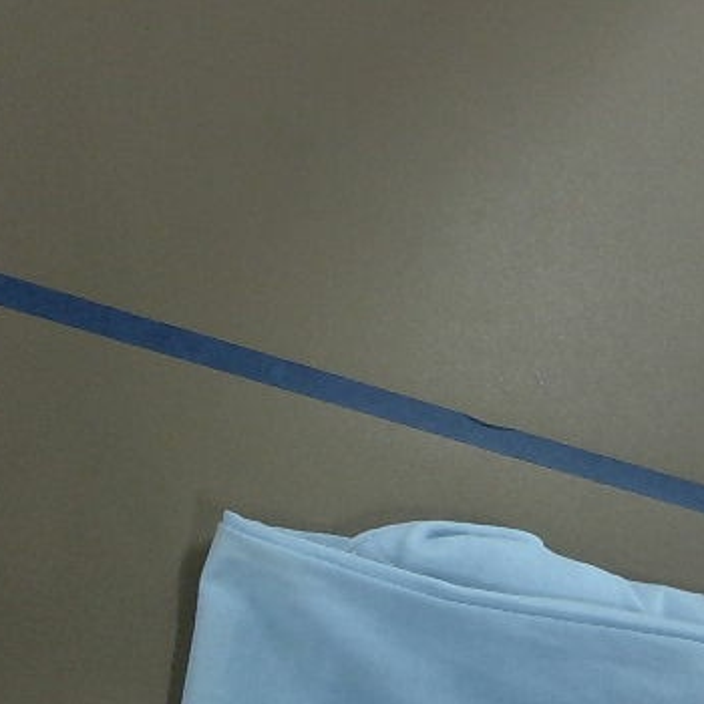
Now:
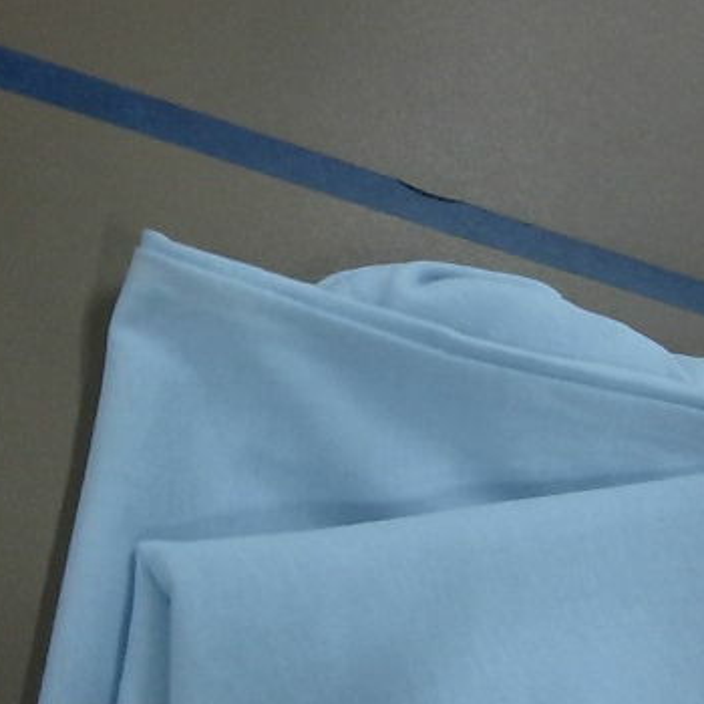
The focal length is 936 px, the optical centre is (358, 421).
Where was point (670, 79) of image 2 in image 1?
[680, 322]
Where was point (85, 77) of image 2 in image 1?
[244, 350]
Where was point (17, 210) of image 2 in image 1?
[198, 448]
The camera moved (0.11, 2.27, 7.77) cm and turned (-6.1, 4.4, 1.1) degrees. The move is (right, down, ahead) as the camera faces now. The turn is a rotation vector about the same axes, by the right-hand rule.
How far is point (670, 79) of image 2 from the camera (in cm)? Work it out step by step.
Same point in image 1: (680, 322)
Lens distortion: small
Corrected for the turn = (680, 322) rotated by (6.1, -4.4, -1.1) degrees = (603, 218)
Disparity in y = 218 − 79 = 139 px
Pixels from centre = 218 − 421 = -203 px
Depth = (focal length × move down − pixels from centre × move ahead) / disparity = (936 × 2.27 − (-203) × 7.77) / 139 = (2124.72 − (-1577.31)) / 139 = 3702.03 / 139 = 26.6 cm
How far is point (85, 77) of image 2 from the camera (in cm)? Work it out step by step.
Same point in image 1: (244, 350)
Lens distortion: small
Corrected for the turn = (244, 350) rotated by (6.1, -4.4, -1.1) degrees = (166, 250)
Disparity in y = 250 − 77 = 173 px
Pixels from centre = 250 − 421 = -171 px
Depth = (focal length × move down − pixels from centre × move ahead) / disparity = (936 × 2.27 − (-171) × 7.77) / 173 = (2124.72 − (-1328.67)) / 173 = 3453.39 / 173 = 20.0 cm
